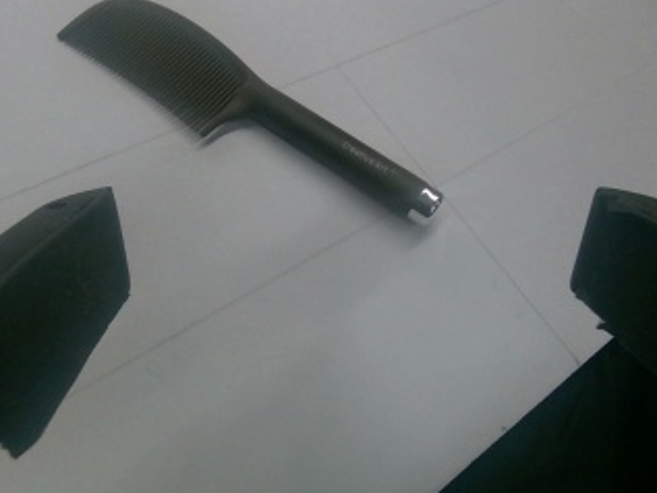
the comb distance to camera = 23.8 centimeters
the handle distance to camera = 21.2 centimeters
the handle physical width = 1.8 centimeters
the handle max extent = 10.6 centimeters
